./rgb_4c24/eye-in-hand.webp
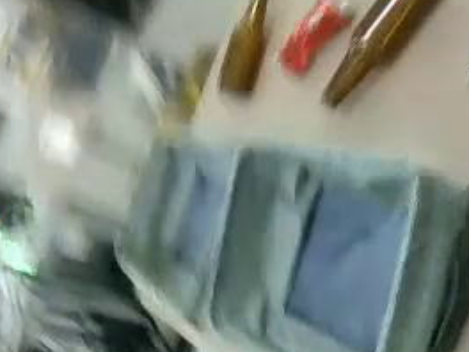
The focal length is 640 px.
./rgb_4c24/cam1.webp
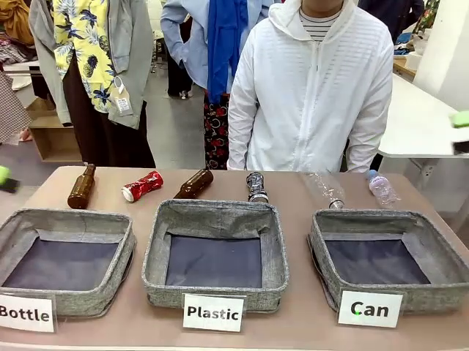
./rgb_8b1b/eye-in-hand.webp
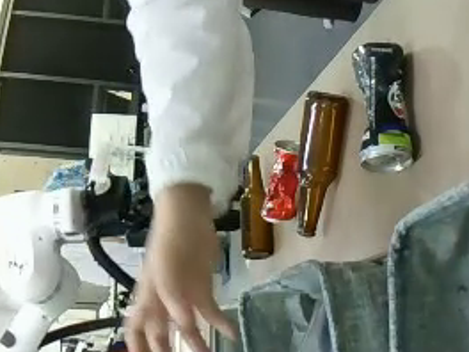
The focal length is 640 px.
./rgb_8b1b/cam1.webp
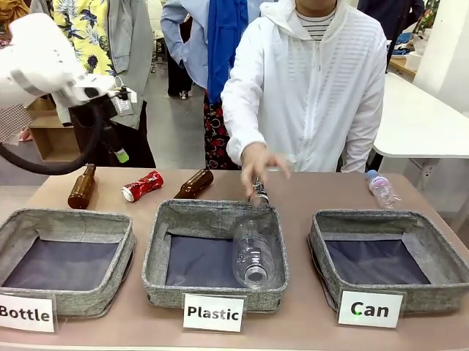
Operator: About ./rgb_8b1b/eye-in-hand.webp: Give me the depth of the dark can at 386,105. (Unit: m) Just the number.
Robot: 0.62
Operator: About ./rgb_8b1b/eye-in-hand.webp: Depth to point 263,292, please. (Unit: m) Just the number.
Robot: 0.81
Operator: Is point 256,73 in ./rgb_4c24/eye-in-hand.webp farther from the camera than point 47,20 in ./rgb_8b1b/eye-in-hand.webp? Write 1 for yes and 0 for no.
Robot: 0
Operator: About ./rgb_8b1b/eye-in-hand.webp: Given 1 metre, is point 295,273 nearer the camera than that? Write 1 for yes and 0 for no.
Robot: 1
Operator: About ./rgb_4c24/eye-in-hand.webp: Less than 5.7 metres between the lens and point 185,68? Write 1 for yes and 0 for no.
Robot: 1
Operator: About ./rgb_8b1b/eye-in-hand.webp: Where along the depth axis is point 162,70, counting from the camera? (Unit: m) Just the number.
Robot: 0.62
